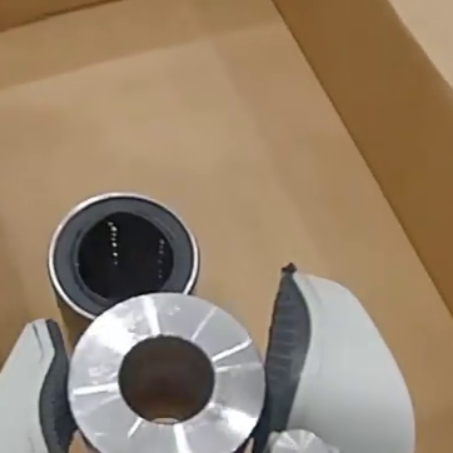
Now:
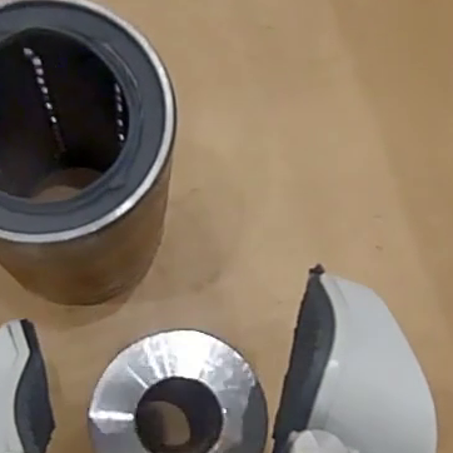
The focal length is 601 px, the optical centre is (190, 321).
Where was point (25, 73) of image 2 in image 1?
[107, 237]
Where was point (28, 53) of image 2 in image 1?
[110, 225]
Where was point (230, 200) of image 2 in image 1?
[228, 312]
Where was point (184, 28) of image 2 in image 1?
[190, 204]
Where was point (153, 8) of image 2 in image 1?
[169, 192]
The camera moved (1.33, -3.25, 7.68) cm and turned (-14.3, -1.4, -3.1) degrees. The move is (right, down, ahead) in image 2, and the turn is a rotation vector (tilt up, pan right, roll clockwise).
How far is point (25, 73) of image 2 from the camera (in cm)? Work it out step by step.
In image 1: (107, 237)
Lens distortion: small
Corrected for the turn = (107, 237) rotated by (14.3, 1.4, 3.1) degrees = (126, 71)
Disparity in x = 126 − 25 = 101 px
Pixels from centre = 126 − 190 = -64 px
Depth = (focal length × move right − pixels from centre × move ahead) ÷ disparity = (601 × 1.33 − (-64) × 7.68) ÷ 101 = (799.33 − (-491.52)) ÷ 101 = 1290.85 ÷ 101 = 12.8 cm
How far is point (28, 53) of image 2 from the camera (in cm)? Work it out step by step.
In image 1: (110, 225)
Lens distortion: small
Corrected for the turn = (110, 225) rotated by (14.3, 1.4, 3.1) degrees = (129, 58)
Disparity in x = 129 − 28 = 101 px
Pixels from centre = 129 − 190 = -61 px
Depth = (focal length × move right − pixels from centre × move ahead) ÷ disparity = (601 × 1.33 − (-61) × 7.68) ÷ 101 = (799.33 − (-468.48)) ÷ 101 = 1267.81 ÷ 101 = 12.6 cm
